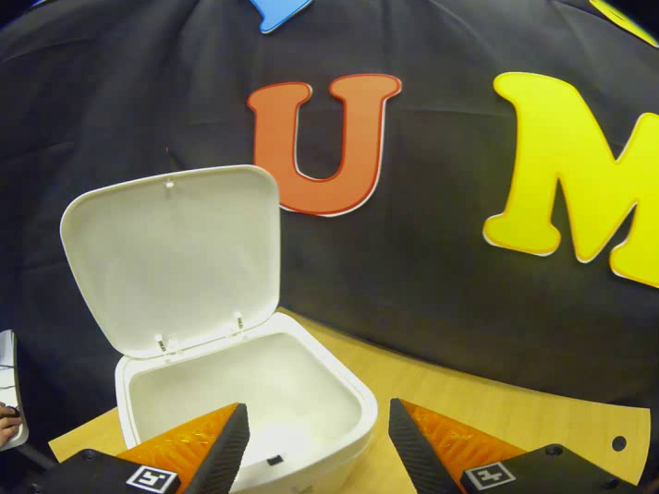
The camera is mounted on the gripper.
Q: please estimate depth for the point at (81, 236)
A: 0.177 meters
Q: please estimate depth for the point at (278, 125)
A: 0.548 meters
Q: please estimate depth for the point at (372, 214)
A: 0.500 meters
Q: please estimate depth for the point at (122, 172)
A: 0.544 meters
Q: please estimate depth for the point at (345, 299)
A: 0.607 meters
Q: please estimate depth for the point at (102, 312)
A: 0.206 meters
